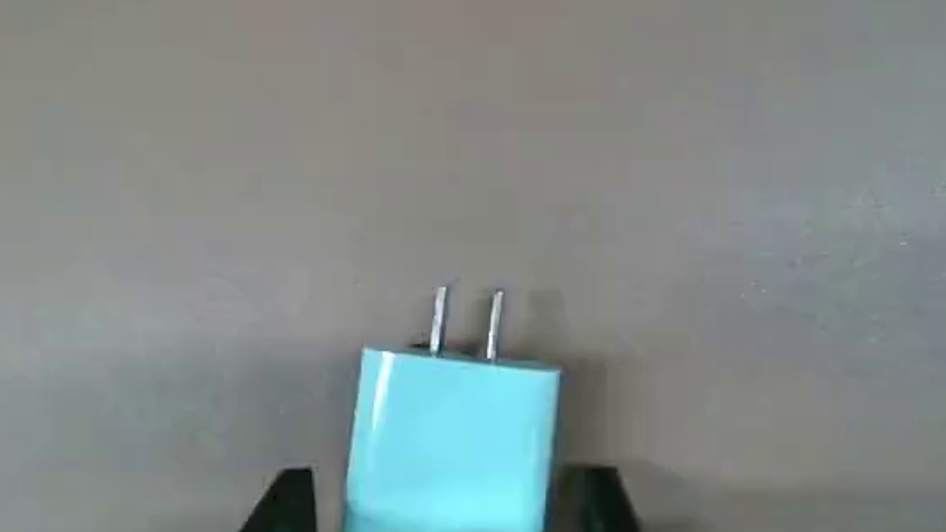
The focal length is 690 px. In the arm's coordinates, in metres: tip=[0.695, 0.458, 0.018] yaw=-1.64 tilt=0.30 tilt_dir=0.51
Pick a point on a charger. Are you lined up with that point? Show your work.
Charger: pixel (450, 469)
Spot straight below the gripper: (453, 488)
Offset right in the image: about 0.005 m
Offset up in the image: about 0.007 m
Image right, in the arm's axes = (cos(yaw), sin(yaw)) = (cos(-1.64), sin(-1.64)) = (-0.069, -0.998)
Image up, in the arm's axes = (-sin(yaw), cos(yaw)) = (0.998, -0.069)
Move = offset right * image right + offset up * image up = 0.005 * (-0.069, -0.998) + 0.007 * (0.998, -0.069) = (0.007, -0.005) m
Goal = tip + move = (0.695, 0.458) + (0.007, -0.005) = (0.702, 0.453) m
Length of the move = sqrt(0.007^2 + (-0.005)^2) = 0.009 m
Lined up (within 0.02 m)? 0.009 < 0.02, so yes
